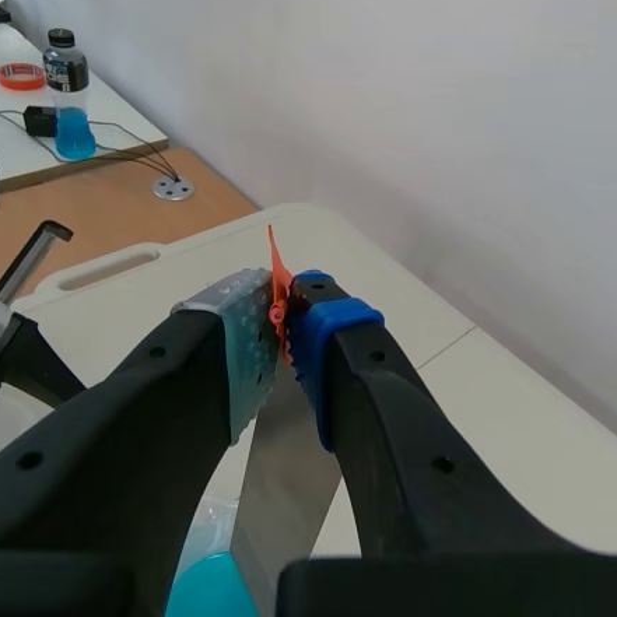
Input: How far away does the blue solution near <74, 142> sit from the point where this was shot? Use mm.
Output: 984
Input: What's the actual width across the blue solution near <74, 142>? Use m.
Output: 0.059
